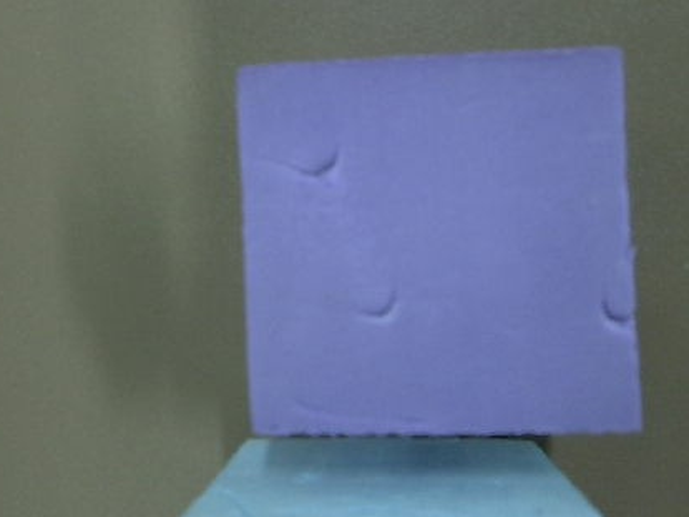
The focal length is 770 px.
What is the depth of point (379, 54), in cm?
18.4
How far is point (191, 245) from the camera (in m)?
0.188
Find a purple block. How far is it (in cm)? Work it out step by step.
Location: (439, 241)
Edge pixels: (245, 256), (630, 238)
Apparent size = sqrt((630 - 245)**2 + (256 - 238)**2) = 385 px
Physical size ~ 6.1 cm
Depth = focal length * physical size / apparent size = 770 * 6.1 / 385 = 12.2 cm
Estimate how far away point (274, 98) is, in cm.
12.5
